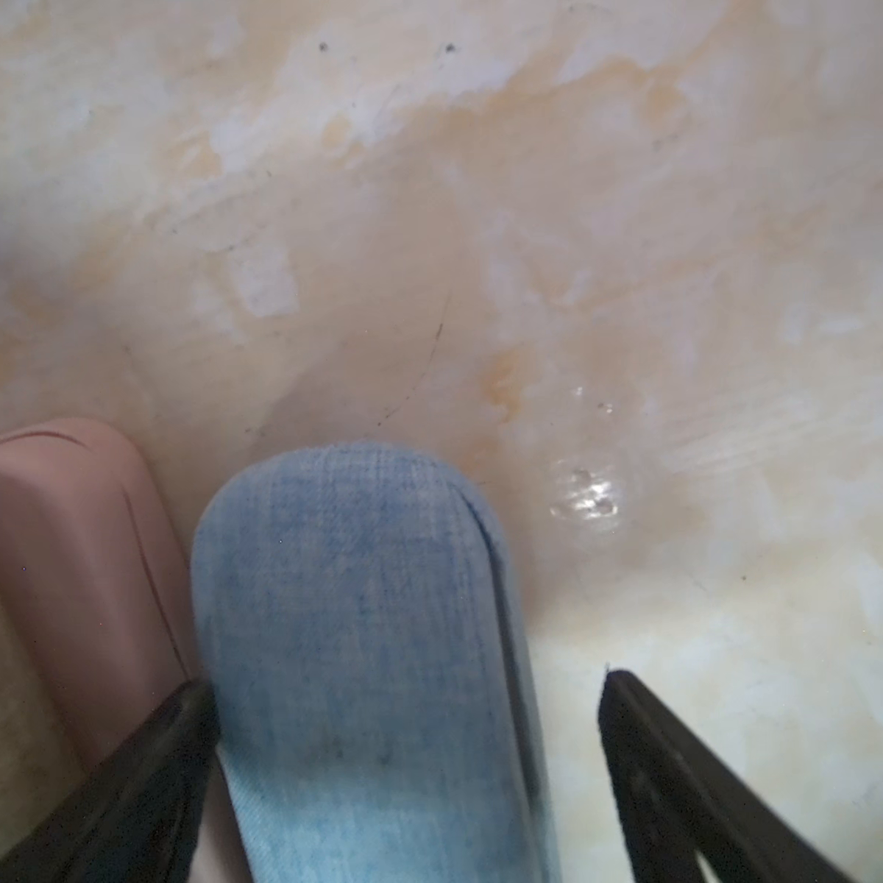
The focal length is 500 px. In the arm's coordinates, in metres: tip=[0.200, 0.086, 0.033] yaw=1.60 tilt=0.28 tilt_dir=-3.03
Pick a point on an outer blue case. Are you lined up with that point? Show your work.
Outer blue case: at (355, 611)
Spot straight below the gripper: (416, 714)
Gap right in the picture ≈ -0.011 m
Gap up in the picture ≈ 0.021 m
Picture right, in the arm's axes = (cos(yaw), sin(yaw)) = (cos(1.60), sin(1.60)) = (-0.029, 1.000)
Picture up, in the arm's axes = (-sin(yaw), cos(yaw)) = (-1.000, -0.029)
Move = gap right * picture right + gap up * picture up = -0.011 * (-0.029, 1.000) + 0.021 * (-1.000, -0.029) = (-0.021, -0.012) m
New position = tip + move = (0.200, 0.086) + (-0.021, -0.012) = (0.179, 0.074) m
Length of the move = sqrt((-0.021)^2 + (-0.012)^2) = 0.024 m
Lined up (within 0.02 m)? 0.024 >= 0.02, so no
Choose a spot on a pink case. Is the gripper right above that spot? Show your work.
Pink case: at (64, 535)
Spot straight below the gripper: (416, 714)
Gap right in the picture ≈ -0.063 m
Gap up in the picture ≈ 0.034 m
Picture right, in the arm's axes = (cos(yaw), sin(yaw)) = (cos(1.60), sin(1.60)) = (-0.029, 1.000)
Picture up, in the arm's axes = (-sin(yaw), cos(yaw)) = (-1.000, -0.029)
Move = gap right * picture right + gap up * picture up = -0.063 * (-0.029, 1.000) + 0.034 * (-1.000, -0.029) = (-0.032, -0.064) m
New position = tip + move = (0.200, 0.086) + (-0.032, -0.064) = (0.168, 0.022) m
Length of the move = sqrt((-0.032)^2 + (-0.064)^2) = 0.072 m
Lined up (within 0.02 m)? 0.072 >= 0.02, so no
